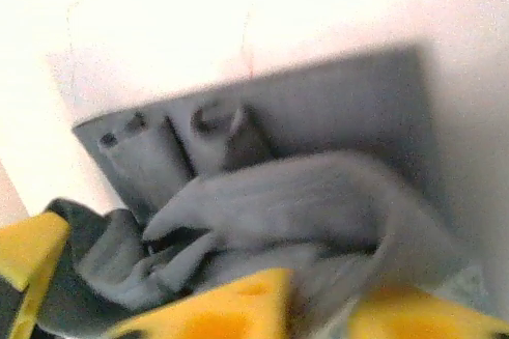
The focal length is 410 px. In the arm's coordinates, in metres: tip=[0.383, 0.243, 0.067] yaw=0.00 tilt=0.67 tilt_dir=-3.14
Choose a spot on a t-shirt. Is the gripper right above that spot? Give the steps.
T-shirt: pixel (293, 194)
Spot straight below the gripper: (376, 230)
Gap right in the image ≈ -0.029 m
Gap up in the image ≈ 0.001 m
Image right, in the arm's axes = (cos(yaw), sin(yaw)) = (cos(0.00), sin(0.00)) = (1.000, 0.000)
Image up, in the arm's axes = (-sin(yaw), cos(yaw)) = (0.000, 1.000)
Move = gap right × image right + gap up × image up = -0.029 × (1.000, 0.000) + 0.001 × (0.000, 1.000) = (-0.029, 0.001) m
Target = tip + move = (0.383, 0.243) + (-0.029, 0.001) = (0.354, 0.244) m
Distance to move = √((-0.029)² + 0.001²) = 0.029 m
Lined up (within 0.02 m)? 0.029 ≥ 0.02, so no
